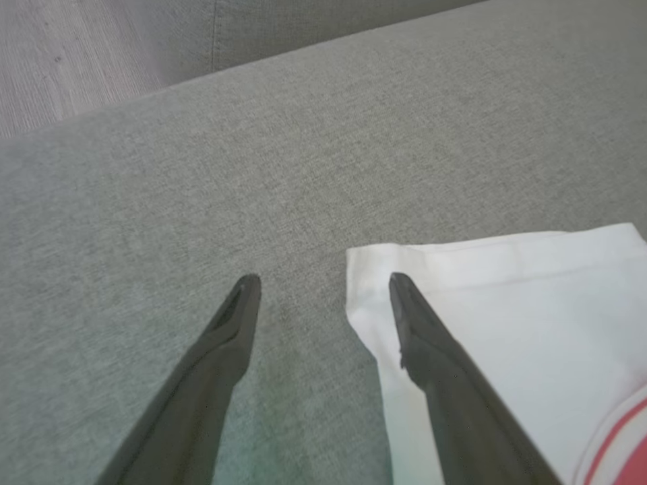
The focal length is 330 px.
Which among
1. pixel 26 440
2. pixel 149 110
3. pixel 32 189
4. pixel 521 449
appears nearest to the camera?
pixel 521 449

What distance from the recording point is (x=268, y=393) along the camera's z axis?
0.116m

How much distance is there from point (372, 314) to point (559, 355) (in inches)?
3.33

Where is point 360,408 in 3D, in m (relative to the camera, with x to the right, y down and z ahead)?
(0.014, 0.063, 0.121)

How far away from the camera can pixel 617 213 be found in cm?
17.1

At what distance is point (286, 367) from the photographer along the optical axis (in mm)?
120

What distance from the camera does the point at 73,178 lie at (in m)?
0.131

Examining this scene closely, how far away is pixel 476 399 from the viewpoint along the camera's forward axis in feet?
0.206

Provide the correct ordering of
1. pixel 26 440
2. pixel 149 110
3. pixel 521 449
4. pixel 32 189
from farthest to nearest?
pixel 149 110 → pixel 32 189 → pixel 26 440 → pixel 521 449

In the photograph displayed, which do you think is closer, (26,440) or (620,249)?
(26,440)

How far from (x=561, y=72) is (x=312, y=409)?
239mm

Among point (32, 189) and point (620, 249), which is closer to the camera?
point (32, 189)

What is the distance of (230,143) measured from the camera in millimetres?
149

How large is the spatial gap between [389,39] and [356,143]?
0.258ft

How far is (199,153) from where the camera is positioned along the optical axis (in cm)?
14.4

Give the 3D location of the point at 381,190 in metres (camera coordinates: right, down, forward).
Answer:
(0.027, -0.023, 0.151)

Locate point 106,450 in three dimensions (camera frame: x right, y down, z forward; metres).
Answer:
(-0.071, 0.069, 0.102)

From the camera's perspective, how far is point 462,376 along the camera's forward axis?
0.067 meters

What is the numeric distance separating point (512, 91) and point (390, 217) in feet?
0.374

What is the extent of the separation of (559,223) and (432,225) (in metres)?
0.070

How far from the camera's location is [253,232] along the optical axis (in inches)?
5.31

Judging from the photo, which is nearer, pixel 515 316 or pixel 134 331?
pixel 134 331
